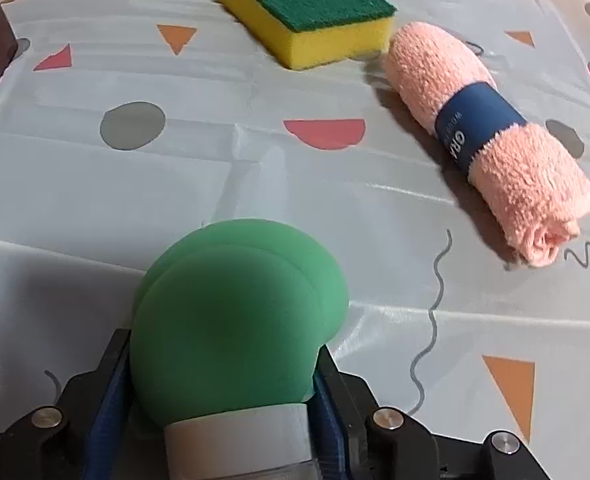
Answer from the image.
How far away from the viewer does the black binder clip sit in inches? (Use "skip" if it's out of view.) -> skip
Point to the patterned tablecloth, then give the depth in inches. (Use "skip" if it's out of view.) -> 251,139, 6.8 inches
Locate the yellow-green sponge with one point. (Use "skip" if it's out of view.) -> 301,9
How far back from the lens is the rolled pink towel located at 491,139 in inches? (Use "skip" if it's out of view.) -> 6.0 inches
